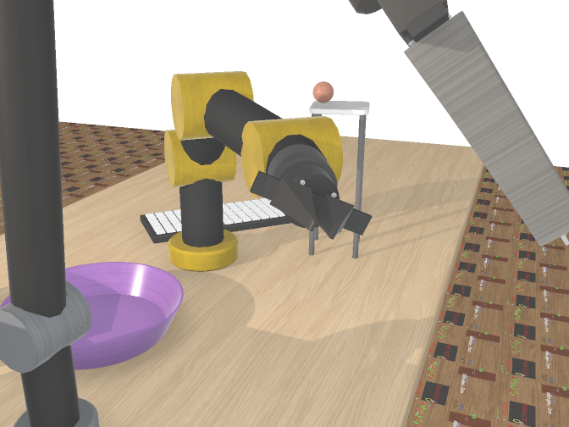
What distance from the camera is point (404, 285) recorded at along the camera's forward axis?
92.4 cm

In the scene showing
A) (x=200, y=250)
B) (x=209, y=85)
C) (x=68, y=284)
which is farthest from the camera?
(x=200, y=250)

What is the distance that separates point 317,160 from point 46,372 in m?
0.328

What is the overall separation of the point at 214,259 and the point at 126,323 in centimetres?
20.4

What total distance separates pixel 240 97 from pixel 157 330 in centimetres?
32.1

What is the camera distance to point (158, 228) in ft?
3.613

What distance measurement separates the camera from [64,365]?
1.753ft

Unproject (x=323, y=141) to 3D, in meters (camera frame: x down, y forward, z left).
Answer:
(-0.085, 0.694, -0.045)

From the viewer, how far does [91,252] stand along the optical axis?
3.388ft

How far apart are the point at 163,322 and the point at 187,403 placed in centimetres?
11.8

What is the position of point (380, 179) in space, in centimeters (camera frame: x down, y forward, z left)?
(-8.6, 147.4, -23.9)

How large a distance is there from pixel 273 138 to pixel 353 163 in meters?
0.964

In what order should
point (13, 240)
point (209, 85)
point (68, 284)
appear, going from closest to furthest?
point (13, 240) < point (68, 284) < point (209, 85)

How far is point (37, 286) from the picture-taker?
0.491 meters

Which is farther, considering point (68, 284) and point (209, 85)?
point (209, 85)

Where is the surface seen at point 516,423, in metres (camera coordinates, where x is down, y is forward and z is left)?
(0.641, 1.825, -0.707)

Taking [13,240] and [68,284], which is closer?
[13,240]

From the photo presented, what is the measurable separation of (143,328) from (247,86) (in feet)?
1.182

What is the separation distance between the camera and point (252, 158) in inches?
27.78

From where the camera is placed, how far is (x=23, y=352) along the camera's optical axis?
50.0 cm

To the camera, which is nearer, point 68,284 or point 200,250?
point 68,284

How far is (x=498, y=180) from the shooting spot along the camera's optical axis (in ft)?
0.919

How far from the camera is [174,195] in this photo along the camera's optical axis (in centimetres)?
134.4
